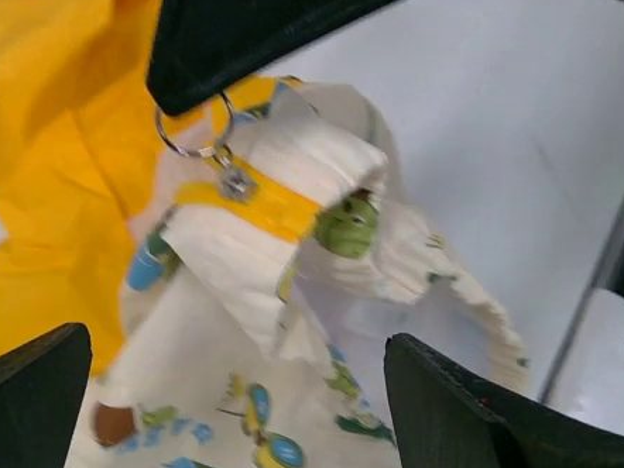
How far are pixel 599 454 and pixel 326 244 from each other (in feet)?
0.484

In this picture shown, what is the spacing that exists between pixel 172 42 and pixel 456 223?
34.5 centimetres

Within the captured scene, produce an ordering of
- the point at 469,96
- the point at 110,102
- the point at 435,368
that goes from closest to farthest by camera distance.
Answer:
the point at 435,368 < the point at 110,102 < the point at 469,96

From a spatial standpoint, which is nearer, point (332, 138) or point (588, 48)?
point (332, 138)

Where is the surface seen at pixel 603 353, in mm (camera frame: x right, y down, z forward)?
(203, 84, 400)

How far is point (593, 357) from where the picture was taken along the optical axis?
0.397m

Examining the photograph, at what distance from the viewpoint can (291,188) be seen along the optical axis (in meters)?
0.169

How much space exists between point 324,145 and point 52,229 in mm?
272

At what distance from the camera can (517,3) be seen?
1.897ft

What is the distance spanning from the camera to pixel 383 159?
178 mm

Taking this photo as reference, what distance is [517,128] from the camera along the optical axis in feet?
1.635

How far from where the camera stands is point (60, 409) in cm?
12.3

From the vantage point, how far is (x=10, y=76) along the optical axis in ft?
1.282

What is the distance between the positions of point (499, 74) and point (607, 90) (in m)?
0.098

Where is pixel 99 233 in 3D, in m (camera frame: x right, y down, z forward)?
(-0.152, -0.001, 0.386)

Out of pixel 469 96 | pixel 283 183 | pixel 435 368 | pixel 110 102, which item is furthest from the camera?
pixel 469 96

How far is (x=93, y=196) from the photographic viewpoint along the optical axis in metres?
0.402

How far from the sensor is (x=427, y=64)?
0.525 m

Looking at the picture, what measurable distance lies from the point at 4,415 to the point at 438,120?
449 mm

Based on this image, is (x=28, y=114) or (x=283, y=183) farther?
(x=28, y=114)

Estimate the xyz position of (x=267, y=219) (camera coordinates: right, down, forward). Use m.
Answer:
(-0.013, -0.004, 0.165)

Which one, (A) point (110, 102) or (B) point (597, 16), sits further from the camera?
(B) point (597, 16)

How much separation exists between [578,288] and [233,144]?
0.341m
